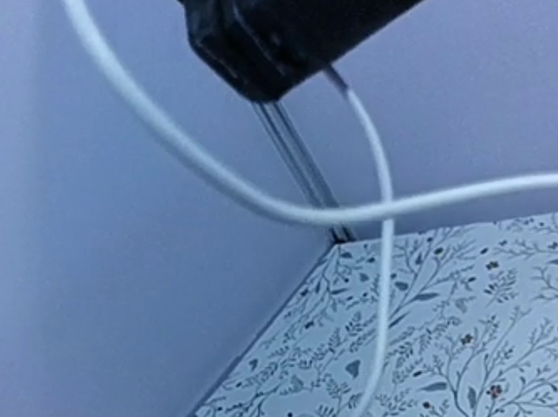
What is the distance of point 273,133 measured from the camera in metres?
0.930

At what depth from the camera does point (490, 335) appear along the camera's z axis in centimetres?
55.2

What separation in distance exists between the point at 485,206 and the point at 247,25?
76.7cm

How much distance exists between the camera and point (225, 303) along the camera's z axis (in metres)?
0.809

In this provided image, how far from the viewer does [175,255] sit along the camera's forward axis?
0.762m

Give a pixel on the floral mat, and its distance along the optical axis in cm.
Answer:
(453,332), 59.1 cm

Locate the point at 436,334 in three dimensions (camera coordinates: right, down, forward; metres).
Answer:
(0.174, 0.136, 0.602)

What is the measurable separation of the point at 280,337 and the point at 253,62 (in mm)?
716

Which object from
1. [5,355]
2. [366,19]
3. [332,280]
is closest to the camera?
[366,19]

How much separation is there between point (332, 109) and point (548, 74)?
33.7cm

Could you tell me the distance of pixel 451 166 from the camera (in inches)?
31.51

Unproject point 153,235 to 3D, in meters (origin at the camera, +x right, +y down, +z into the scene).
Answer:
(-0.166, 0.035, 0.744)

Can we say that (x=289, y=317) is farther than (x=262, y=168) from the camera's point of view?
No

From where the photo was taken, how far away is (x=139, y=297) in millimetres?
713

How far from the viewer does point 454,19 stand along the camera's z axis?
2.214ft

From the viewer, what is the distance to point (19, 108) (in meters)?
0.636

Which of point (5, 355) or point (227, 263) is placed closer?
point (5, 355)

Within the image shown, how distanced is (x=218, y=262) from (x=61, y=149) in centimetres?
27.7
